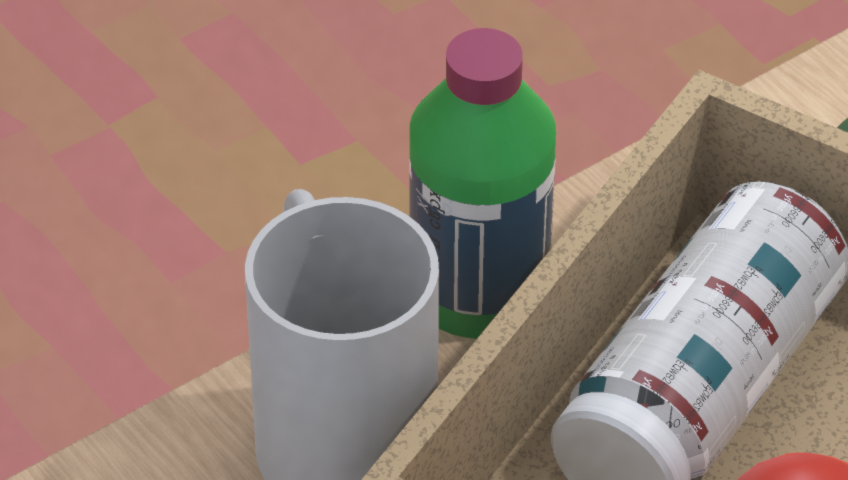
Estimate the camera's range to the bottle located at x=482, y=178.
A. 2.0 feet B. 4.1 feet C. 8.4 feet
B.
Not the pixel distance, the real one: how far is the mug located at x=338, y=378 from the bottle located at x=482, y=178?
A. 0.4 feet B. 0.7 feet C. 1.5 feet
A.
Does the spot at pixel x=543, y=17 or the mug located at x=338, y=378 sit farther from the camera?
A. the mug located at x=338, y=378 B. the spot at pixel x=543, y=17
B.
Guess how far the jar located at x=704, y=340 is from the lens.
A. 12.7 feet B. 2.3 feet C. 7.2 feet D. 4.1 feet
D.
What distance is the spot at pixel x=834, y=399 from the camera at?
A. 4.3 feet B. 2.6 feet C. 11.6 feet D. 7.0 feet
A.
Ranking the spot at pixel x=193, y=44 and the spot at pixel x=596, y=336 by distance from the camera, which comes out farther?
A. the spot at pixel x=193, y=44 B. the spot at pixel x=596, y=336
A.
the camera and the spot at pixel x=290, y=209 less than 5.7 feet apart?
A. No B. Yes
B.
